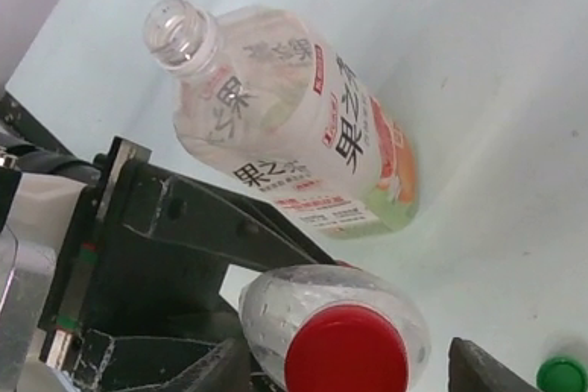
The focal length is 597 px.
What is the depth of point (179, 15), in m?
0.25
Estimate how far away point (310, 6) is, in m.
0.51
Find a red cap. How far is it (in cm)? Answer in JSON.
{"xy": [347, 369], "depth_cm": 14.8}
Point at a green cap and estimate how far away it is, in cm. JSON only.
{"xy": [562, 377], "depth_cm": 36.3}
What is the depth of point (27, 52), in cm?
67.1
